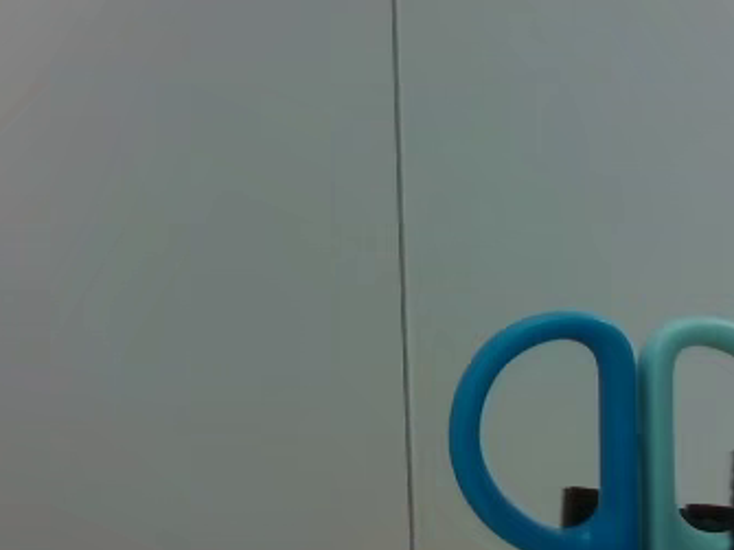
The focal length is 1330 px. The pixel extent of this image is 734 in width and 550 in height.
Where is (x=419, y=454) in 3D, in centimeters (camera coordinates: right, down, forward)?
(2.1, 7.0, 51.8)

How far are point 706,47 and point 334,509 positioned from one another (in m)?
0.349

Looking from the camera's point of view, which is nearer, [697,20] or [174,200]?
[174,200]

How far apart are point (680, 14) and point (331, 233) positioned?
0.277m

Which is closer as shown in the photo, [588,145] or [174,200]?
[174,200]

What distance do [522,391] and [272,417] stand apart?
13.9 centimetres

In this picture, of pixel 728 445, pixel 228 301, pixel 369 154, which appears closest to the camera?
pixel 228 301

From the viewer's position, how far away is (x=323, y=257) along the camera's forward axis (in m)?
0.494

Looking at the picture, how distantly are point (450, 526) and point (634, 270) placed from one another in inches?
6.86

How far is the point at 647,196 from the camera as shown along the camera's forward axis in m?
0.647

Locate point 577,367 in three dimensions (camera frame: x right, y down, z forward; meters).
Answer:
(0.093, 0.041, 0.595)

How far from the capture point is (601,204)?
620 mm

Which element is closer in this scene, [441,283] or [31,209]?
[31,209]

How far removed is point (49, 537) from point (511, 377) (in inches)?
8.97

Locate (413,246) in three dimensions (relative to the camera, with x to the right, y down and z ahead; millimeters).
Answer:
(18, -11, 529)

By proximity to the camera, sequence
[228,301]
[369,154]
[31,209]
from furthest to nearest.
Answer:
[369,154] > [228,301] > [31,209]

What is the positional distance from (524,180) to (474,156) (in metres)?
0.033

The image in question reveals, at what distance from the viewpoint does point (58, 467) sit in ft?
1.329

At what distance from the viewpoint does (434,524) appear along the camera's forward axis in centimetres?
51.9

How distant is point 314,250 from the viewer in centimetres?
49.2

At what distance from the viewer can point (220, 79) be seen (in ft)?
1.542

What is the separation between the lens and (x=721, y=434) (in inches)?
26.32

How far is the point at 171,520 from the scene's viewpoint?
0.432 metres
